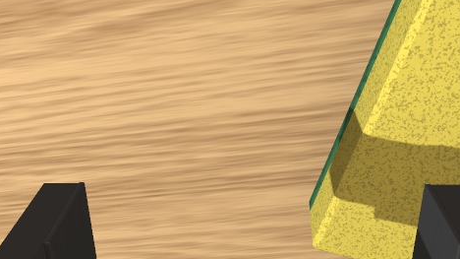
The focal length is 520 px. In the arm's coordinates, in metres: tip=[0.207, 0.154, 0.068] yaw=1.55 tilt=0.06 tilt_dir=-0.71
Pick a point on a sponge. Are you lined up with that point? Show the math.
Sponge: at (444, 117)
Where the gripper would land: (263, 84)
Error right in the picture ≈ 0.058 m
Error up in the picture ≈ 0.002 m
Picture right, in the arm's axes = (cos(yaw), sin(yaw)) = (cos(1.55), sin(1.55)) = (0.021, 1.000)
Picture up, in the arm's axes = (-sin(yaw), cos(yaw)) = (-1.000, 0.021)
Move = error right × picture right + error up × picture up = 0.058 × (0.021, 1.000) + 0.002 × (-1.000, 0.021) = (-0.001, 0.058) m
Target = tip + move = (0.207, 0.154) + (-0.001, 0.058) = (0.206, 0.212) m
Distance to move = √((-0.001)² + 0.058²) = 0.058 m
Lined up (within 0.02 m)? 0.058 ≥ 0.02, so no
